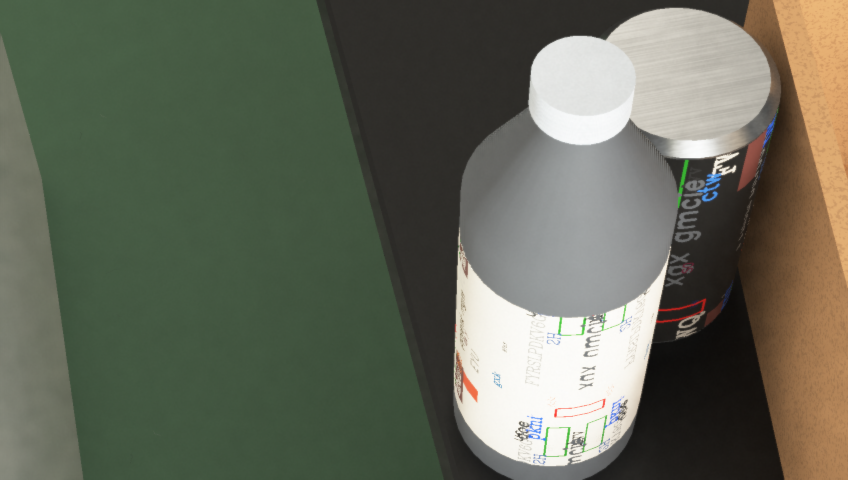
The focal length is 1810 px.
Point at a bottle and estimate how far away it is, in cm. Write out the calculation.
Location: (560, 270)
Endpoints: (458, 254), (667, 262)
Apparent size = sqrt((667 - 458)^2 + (262 - 254)^2) = 209 px
Real size: about 6.6 cm
Distance = focal length * real size / apparent size = 1810 * 6.6 / 209 = 57.2 cm
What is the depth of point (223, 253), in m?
1.461
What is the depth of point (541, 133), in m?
0.528
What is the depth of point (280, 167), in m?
1.511
